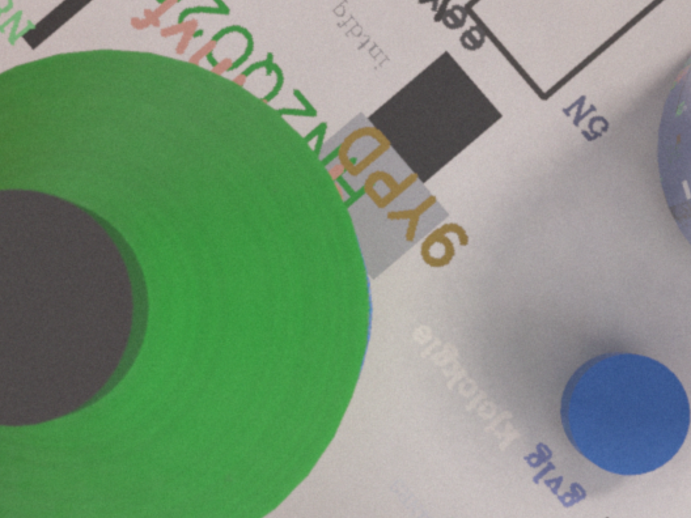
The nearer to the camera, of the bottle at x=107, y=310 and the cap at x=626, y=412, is the bottle.
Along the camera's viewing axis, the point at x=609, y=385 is 0.517 m out.
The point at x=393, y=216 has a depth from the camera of 0.544 m.
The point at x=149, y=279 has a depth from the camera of 0.252 m.
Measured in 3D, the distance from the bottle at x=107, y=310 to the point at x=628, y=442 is 0.307 m.
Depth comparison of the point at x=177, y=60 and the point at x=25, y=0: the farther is the point at x=25, y=0.
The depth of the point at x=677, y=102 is 0.511 m.
